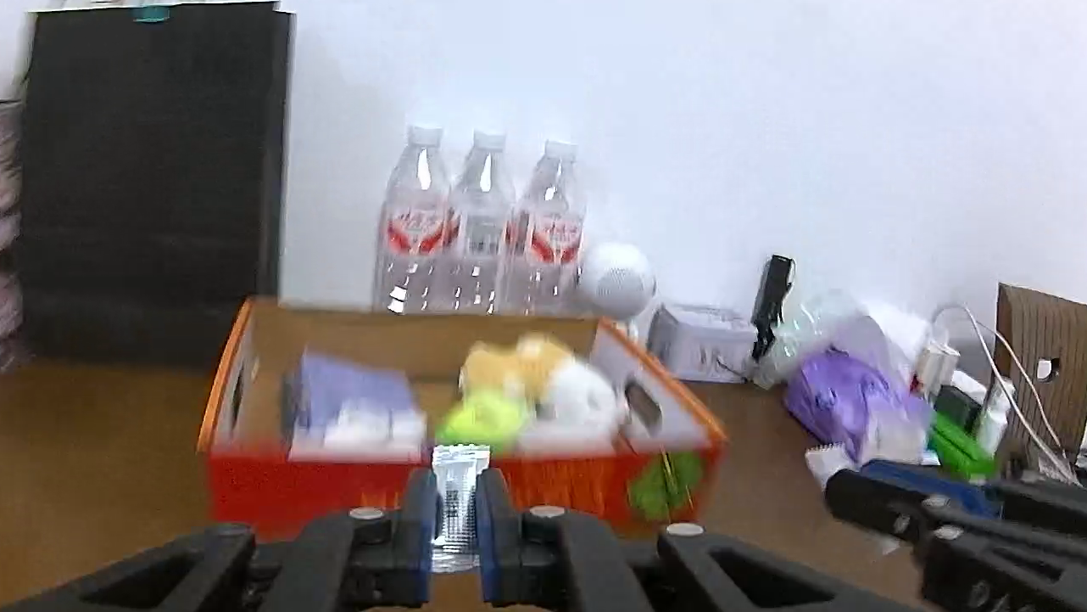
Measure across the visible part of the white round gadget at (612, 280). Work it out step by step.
Actual size ≈ 8.2 cm
Edges: (577, 277), (655, 285)
Size in pixels = sqrt((655 - 577)^2 + (285 - 277)^2) = 78 px
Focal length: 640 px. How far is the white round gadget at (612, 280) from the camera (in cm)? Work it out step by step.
Depth = focal length * actual size / size in pixels = 640 * 8.2 / 78 = 67.3 cm
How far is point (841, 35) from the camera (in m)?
0.615
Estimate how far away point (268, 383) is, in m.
0.539
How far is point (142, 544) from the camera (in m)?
0.330
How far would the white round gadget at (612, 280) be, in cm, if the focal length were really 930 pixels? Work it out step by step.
Depth = focal length * actual size / size in pixels = 930 * 8.2 / 78 = 97.8 cm
